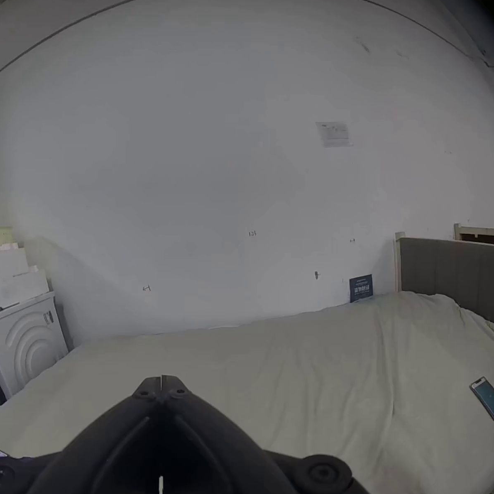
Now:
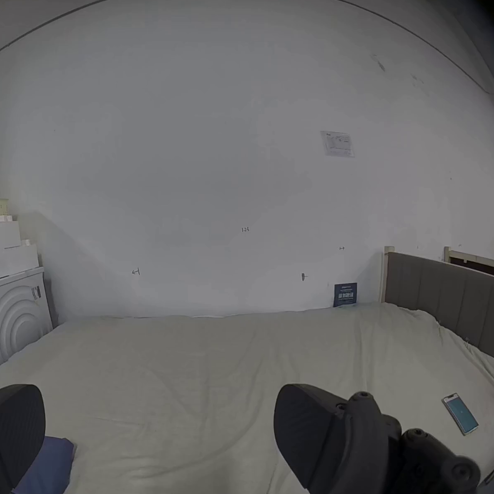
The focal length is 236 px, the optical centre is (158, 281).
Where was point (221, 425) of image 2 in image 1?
hidden
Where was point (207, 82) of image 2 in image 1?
[196, 89]
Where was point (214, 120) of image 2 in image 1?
[208, 126]
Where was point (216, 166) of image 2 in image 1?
[215, 172]
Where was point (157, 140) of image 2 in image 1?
[153, 154]
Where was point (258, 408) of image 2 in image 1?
[281, 419]
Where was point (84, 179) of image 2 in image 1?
[85, 200]
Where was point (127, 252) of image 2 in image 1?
[136, 269]
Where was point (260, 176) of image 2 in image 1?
[261, 177]
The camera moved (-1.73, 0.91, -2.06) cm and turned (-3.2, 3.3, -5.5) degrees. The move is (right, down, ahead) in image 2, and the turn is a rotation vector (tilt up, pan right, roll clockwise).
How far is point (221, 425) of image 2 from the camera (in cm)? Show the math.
Same point in image 1: hidden, so can't triangulate
Estimated depth ≈ 49.2 cm
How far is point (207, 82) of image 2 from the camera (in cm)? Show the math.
Same point in image 1: (196, 89)
Lens distortion: too large to triangulate
Estimated depth ≈ 107.8 cm
